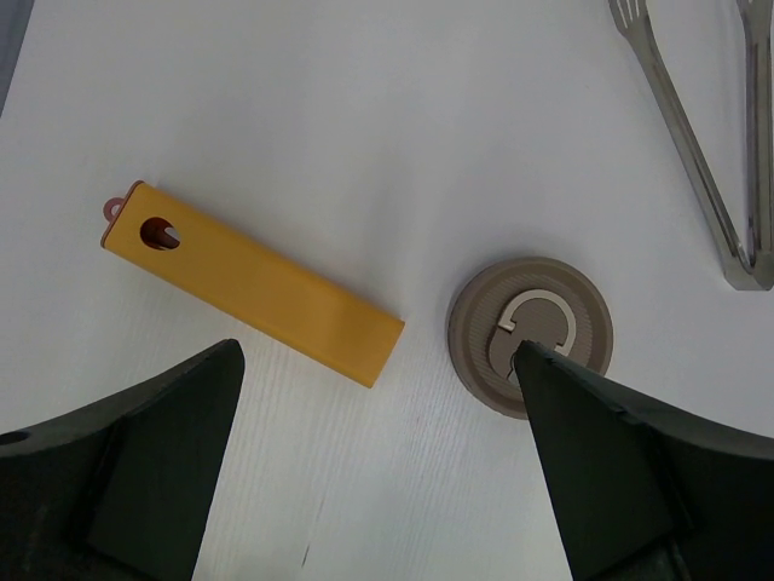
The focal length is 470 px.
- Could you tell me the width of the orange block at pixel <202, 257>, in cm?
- 4.9 centimeters
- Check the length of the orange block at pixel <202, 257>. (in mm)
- 214 millimeters
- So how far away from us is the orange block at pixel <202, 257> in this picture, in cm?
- 30.3 centimeters
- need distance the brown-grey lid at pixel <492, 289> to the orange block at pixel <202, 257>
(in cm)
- 19.6 centimeters
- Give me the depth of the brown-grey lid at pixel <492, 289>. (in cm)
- 33.0 centimeters
